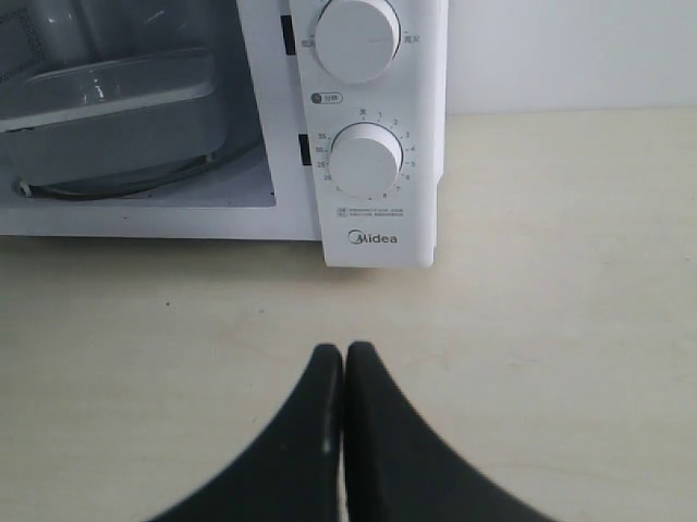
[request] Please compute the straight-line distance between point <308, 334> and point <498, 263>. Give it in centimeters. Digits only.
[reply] 15.6
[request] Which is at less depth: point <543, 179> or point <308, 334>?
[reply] point <308, 334>
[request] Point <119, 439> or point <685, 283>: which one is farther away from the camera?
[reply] point <685, 283>
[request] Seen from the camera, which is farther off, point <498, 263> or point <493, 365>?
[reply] point <498, 263>
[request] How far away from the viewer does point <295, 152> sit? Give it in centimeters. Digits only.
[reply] 35.8
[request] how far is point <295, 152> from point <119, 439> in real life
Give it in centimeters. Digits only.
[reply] 20.6
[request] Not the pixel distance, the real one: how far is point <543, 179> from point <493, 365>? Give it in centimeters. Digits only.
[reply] 23.9
